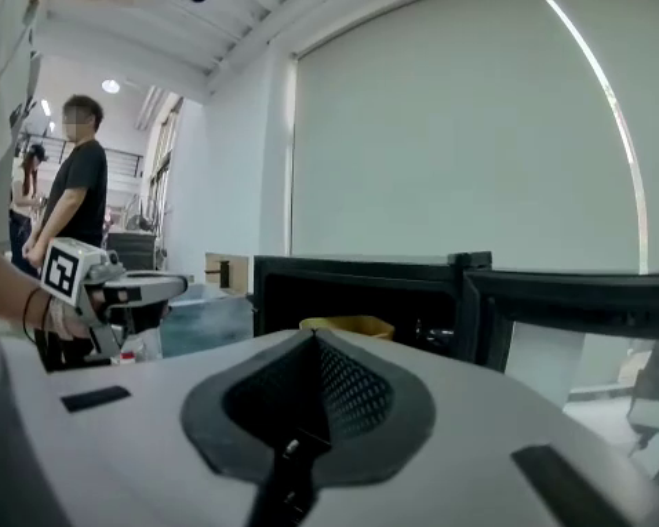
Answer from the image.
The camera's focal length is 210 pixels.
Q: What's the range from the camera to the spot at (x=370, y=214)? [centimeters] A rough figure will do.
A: From where the picture was taken, the spot at (x=370, y=214) is about 96 cm away.
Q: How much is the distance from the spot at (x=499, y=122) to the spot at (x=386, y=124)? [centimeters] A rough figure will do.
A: The actual distance between the spot at (x=499, y=122) and the spot at (x=386, y=124) is close to 51 cm.
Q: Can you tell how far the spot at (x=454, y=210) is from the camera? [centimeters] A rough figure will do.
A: The spot at (x=454, y=210) is at a depth of 75 cm.
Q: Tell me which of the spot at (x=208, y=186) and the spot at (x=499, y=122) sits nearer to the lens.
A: Between the spot at (x=208, y=186) and the spot at (x=499, y=122), the one more in the foreground is the spot at (x=499, y=122).
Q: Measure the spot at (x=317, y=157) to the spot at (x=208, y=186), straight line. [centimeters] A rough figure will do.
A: The distance of the spot at (x=317, y=157) from the spot at (x=208, y=186) is about 100 cm.
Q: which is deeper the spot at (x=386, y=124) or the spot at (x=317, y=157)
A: When the spot at (x=386, y=124) and the spot at (x=317, y=157) are compared by camera distance, the farther is the spot at (x=317, y=157).
